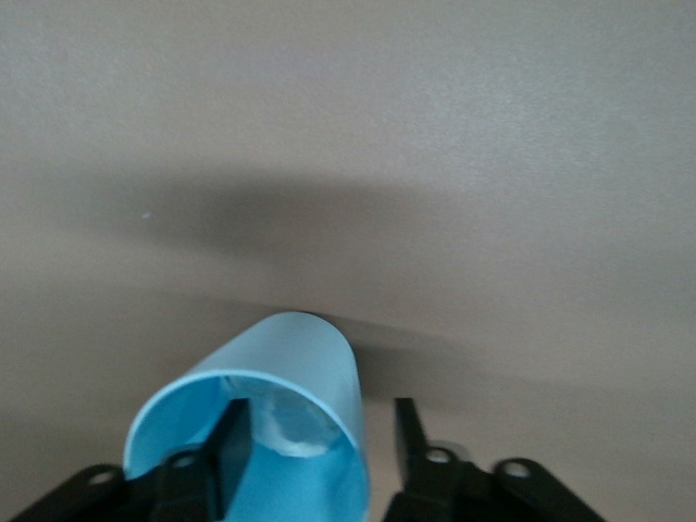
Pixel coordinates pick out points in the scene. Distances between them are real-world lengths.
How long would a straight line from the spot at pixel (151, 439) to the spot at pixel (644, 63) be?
About 23.0 centimetres

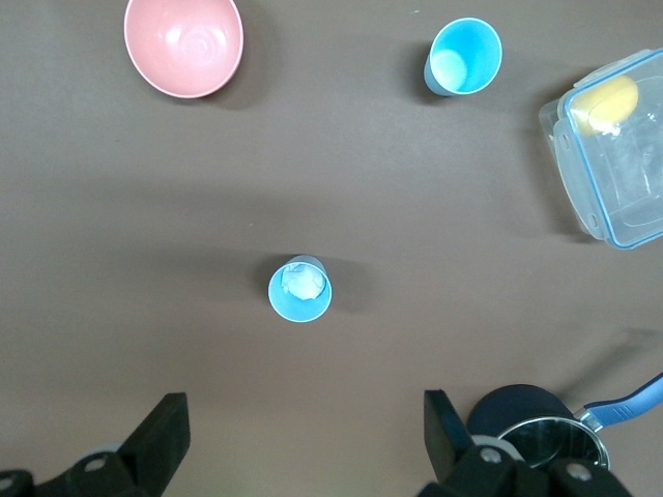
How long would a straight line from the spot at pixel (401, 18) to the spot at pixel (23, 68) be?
About 47.9 centimetres

